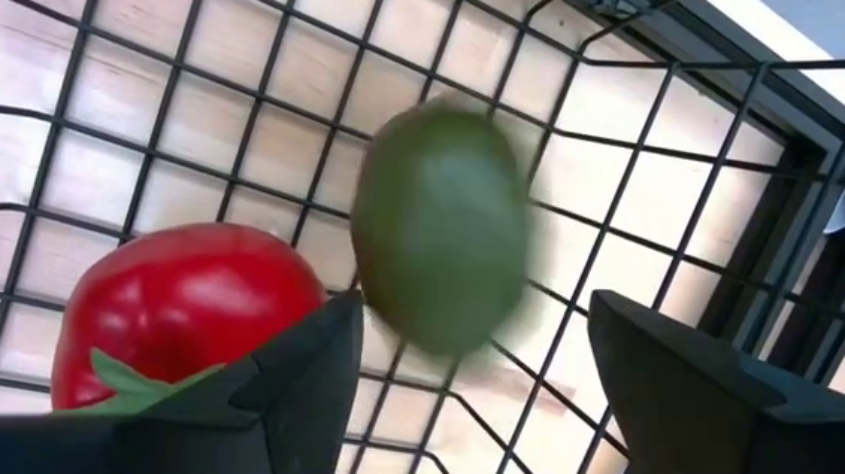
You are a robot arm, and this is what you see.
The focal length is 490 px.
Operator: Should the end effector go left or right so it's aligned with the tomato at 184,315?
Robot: The answer is left.
